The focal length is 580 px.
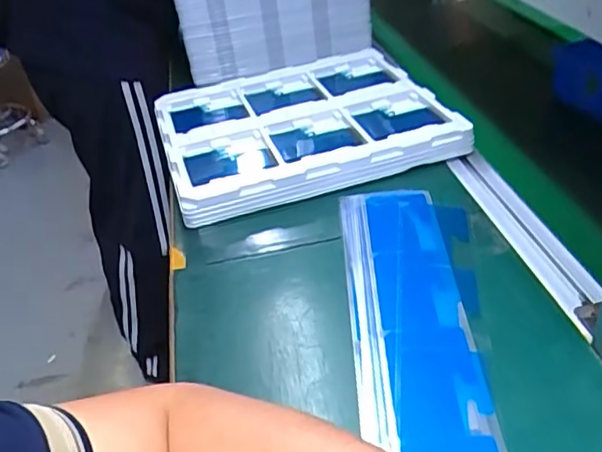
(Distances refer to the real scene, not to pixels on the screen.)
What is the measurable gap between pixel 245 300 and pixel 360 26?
467mm

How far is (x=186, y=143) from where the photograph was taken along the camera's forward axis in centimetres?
68.0

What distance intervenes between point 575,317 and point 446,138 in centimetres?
23.6

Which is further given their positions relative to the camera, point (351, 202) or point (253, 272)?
point (351, 202)

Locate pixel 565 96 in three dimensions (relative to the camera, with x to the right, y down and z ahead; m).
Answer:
(0.312, -0.153, 0.687)

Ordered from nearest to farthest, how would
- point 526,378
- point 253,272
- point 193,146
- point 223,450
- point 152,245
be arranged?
point 223,450 → point 526,378 → point 253,272 → point 193,146 → point 152,245

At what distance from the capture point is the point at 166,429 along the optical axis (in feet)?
0.995

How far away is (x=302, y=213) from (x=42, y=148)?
207.8 cm

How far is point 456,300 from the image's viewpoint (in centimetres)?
45.1

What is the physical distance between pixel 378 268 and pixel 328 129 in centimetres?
22.3

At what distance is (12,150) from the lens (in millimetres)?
2458

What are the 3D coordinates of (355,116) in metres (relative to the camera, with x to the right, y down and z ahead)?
(0.062, -0.126, 0.667)

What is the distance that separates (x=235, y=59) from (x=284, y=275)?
41.8 centimetres

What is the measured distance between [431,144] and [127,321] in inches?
33.00

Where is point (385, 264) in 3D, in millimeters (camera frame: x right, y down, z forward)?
(71, 33, 495)

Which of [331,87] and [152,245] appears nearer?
[331,87]

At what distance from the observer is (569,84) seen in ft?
2.214

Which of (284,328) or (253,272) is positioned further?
(253,272)

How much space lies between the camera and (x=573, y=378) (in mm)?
392

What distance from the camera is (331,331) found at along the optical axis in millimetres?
439

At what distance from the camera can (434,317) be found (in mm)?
437

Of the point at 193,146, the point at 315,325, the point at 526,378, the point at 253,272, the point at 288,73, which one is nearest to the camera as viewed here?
the point at 526,378

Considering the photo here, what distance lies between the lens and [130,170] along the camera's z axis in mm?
1153
